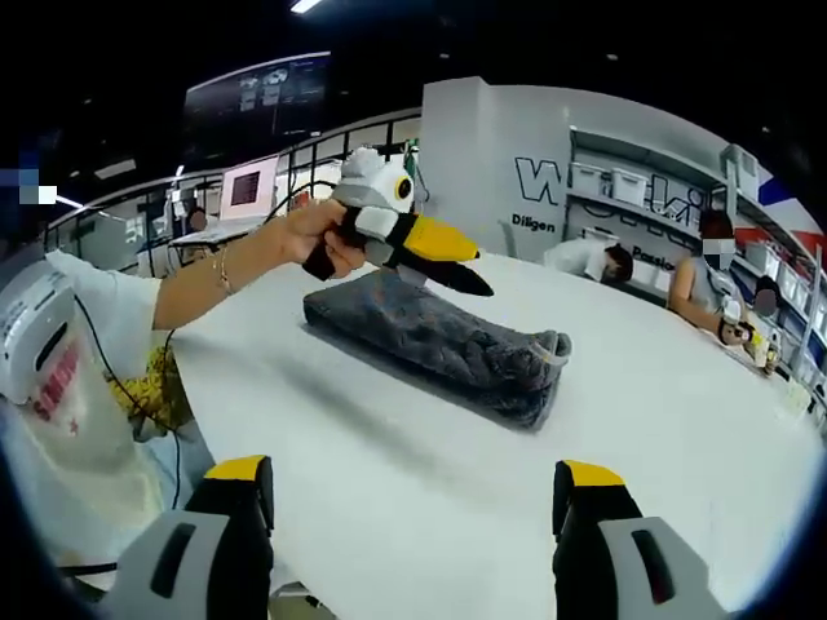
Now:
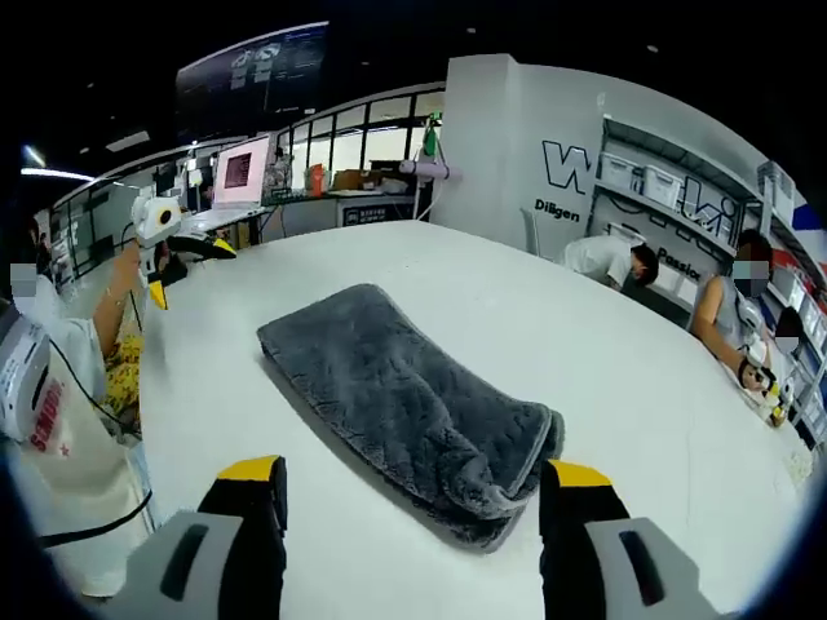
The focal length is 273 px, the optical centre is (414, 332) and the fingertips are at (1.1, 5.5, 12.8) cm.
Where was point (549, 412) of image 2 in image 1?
[556, 333]
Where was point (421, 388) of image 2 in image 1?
[457, 321]
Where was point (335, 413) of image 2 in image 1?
[389, 342]
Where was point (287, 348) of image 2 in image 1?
[335, 306]
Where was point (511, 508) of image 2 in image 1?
[550, 378]
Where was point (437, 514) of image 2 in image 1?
[489, 397]
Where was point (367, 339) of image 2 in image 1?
[401, 301]
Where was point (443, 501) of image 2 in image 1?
[497, 378]
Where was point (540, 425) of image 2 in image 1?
[551, 339]
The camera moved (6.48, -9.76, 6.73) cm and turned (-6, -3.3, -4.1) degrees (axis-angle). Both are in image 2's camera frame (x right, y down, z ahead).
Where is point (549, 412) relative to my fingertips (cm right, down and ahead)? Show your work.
Match in image 1: (556, 333)
Lens distortion: too large to triangulate
Depth by eye ≈ 23.2 cm
Right of the camera ≈ 13.0 cm
Down from the camera ≈ 7.7 cm
Offset = (right, down, depth) - fingertips = (13.0, 7.7, 23.2) - (1.1, 5.5, 12.8) = (11.9, 2.2, 10.4) cm
Between the fingers? no
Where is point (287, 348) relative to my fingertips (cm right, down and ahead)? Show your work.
Match in image 1: (335, 306)
Lens distortion: small
With the camera's turn undone = (335, 306) rotated by (6, 3.3, 4.1) degrees = (354, 272)
Parallax in y = 272 - 348 = -76 px
Pixels from centre = 272 - 332 = -60 px
Depth = (focal length × move down - pixels from centre × move ahead) / parallax = (273 × (-9.76) - (-60) × 6.73) / (-76) = (-2664.48 - (-403.8)) / (-76) = -2260.68 / (-76) = 29.7 cm
Right of the camera ≈ -15.0 cm
Down from the camera ≈ 1.8 cm
Offset = (right, down, depth) - fingertips = (-15.0, 1.8, 29.7) - (1.1, 5.5, 12.8) = (-16.1, -3.7, 16.9) cm
Between the fingers? no
